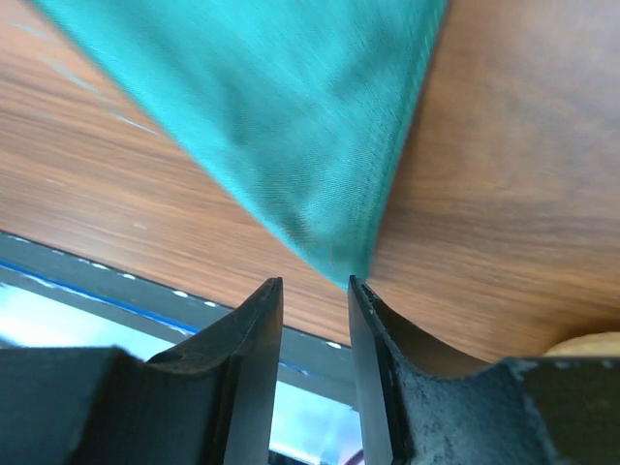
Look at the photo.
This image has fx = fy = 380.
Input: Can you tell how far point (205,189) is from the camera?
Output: 169 millimeters
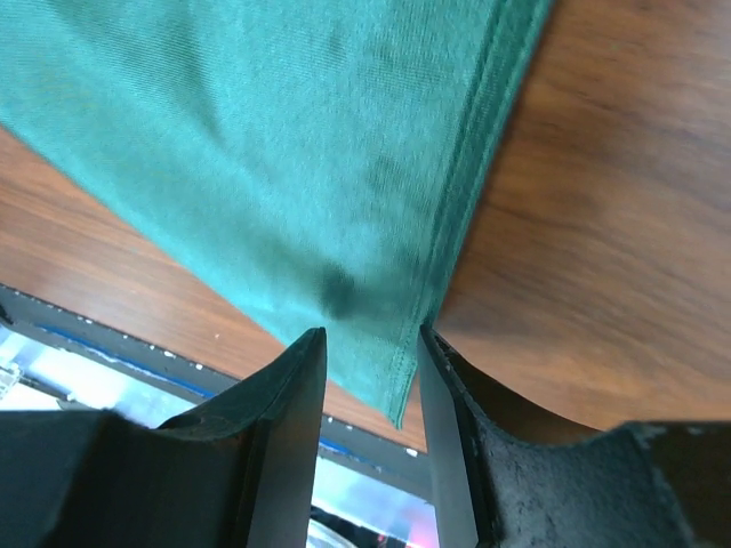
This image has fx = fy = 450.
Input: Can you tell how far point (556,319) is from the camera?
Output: 126 millimeters
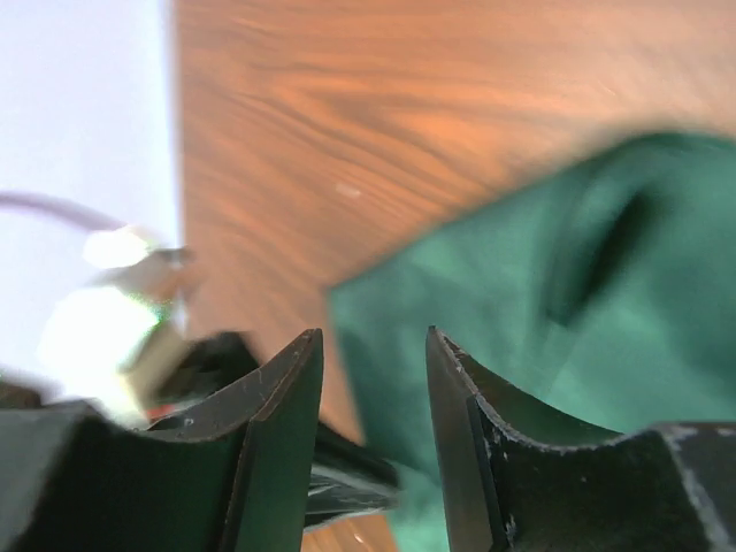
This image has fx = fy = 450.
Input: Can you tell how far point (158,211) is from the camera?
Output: 625 millimeters
